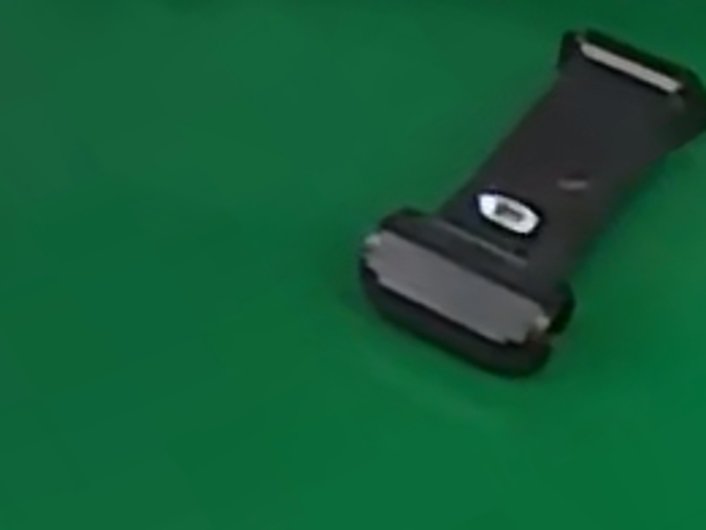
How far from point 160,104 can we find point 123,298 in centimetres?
17.6

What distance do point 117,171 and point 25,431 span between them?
0.773 ft

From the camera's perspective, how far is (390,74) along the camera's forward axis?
3.005 ft

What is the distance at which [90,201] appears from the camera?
1056 mm

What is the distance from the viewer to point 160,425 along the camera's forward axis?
1261 mm

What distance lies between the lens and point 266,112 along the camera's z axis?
38.02 inches

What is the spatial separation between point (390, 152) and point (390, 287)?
0.335m

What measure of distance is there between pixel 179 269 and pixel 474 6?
31.1 centimetres

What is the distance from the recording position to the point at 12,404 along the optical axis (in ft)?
3.841

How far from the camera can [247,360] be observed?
3.652 ft

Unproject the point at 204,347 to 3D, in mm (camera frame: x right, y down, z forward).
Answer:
(-95, 52, 1117)

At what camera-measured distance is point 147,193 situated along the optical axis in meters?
1.048

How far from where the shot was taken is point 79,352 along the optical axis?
1161 mm

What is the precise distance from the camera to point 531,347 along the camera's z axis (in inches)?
24.67

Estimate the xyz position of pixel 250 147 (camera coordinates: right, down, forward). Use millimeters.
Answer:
(-58, -66, 992)

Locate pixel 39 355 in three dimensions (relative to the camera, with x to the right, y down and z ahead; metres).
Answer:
(-0.207, 0.059, 1.150)
